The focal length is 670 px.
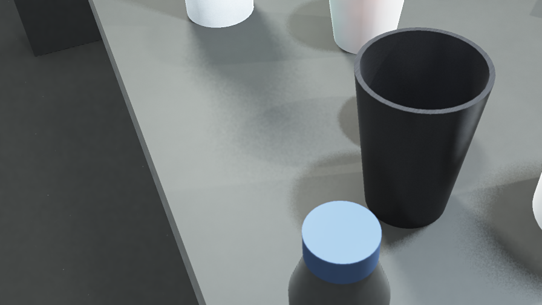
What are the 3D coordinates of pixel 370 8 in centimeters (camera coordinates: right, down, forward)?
(7.5, -10.8, 50.2)

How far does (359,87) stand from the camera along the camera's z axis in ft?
1.158

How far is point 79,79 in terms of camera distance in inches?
69.55

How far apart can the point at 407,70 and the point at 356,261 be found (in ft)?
0.612

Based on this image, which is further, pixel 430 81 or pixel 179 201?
pixel 179 201

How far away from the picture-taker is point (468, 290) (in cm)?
38.1

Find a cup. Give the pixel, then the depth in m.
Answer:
(414, 139), 0.348 m

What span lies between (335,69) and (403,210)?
16.6 centimetres

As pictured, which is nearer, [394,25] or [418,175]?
[418,175]

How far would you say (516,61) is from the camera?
52.5cm

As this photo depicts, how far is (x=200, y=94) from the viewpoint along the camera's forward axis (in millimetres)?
516

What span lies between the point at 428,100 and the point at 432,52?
33mm

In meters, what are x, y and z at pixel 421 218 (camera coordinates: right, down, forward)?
(0.092, 0.040, 0.406)

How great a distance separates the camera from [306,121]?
19.22 inches

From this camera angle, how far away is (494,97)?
1.630 ft

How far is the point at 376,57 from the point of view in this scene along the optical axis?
384 millimetres

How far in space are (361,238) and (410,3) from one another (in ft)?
1.273

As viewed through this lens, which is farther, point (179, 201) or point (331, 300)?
point (179, 201)
